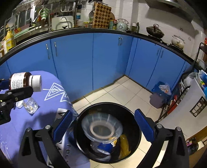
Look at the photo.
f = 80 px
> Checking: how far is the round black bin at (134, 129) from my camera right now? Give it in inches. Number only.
9.8
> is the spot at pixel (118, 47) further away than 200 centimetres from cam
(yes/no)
No.
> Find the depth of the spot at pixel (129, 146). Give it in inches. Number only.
9.2
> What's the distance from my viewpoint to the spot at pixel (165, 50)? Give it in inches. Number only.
27.2
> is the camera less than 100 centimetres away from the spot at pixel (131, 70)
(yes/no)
No.
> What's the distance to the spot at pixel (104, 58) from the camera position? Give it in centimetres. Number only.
82.9
